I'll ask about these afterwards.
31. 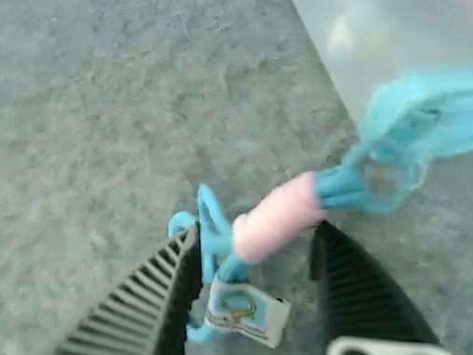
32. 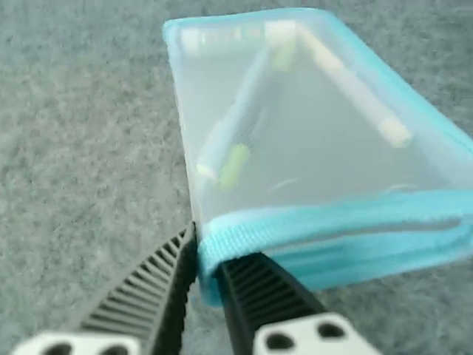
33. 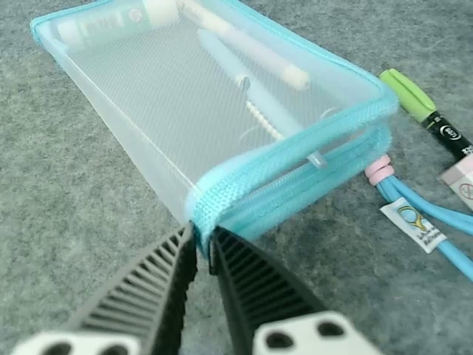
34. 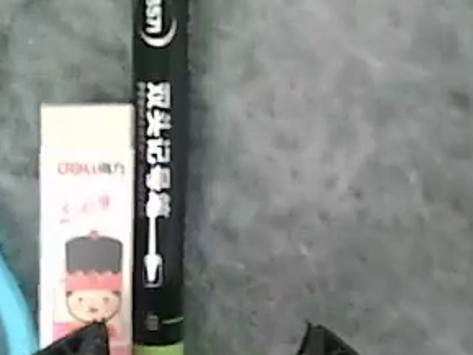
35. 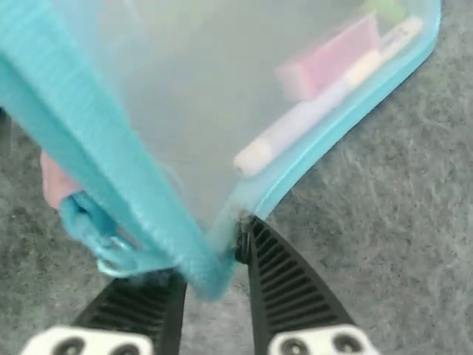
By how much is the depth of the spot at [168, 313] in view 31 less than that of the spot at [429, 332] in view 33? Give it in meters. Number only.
0.06
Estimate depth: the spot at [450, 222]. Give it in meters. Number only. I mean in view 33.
0.16
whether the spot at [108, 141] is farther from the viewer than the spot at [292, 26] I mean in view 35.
No
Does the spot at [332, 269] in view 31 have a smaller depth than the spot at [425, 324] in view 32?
Yes
